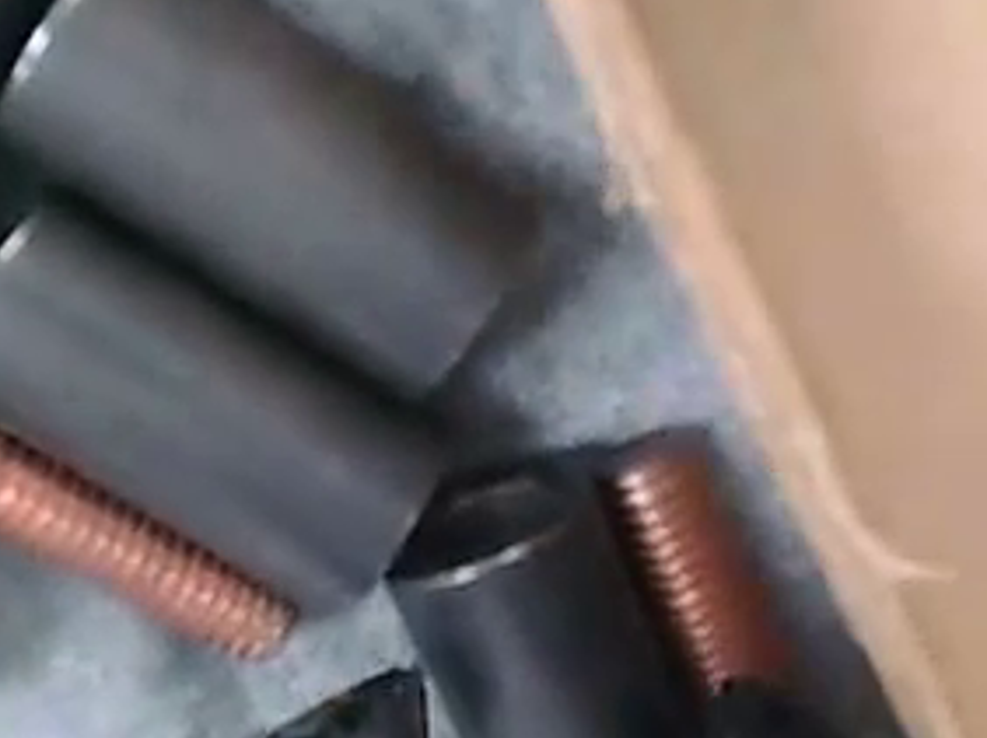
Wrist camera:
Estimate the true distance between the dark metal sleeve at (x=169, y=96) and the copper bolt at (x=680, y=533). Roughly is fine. 58 mm.
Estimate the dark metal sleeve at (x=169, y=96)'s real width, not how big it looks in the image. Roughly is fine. 20 mm.
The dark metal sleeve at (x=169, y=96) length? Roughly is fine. 39 mm.
